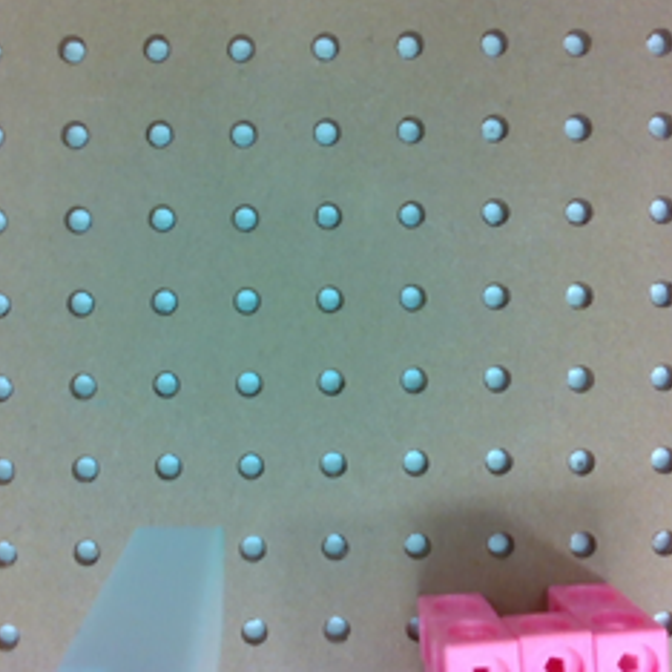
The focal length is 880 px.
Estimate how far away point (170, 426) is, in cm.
27.0
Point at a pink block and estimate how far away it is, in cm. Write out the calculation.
Location: (555, 641)
Endpoints: (521, 641), (593, 641)
Apparent size = 593 - 521 = 72 px
True size ≈ 1.9 cm
Distance = focal length · true size / apparent size = 880 · 1.9 / 72 = 23.2 cm
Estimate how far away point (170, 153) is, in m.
0.268
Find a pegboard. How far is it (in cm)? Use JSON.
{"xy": [483, 162], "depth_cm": 26.9}
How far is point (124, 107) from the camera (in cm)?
26.8
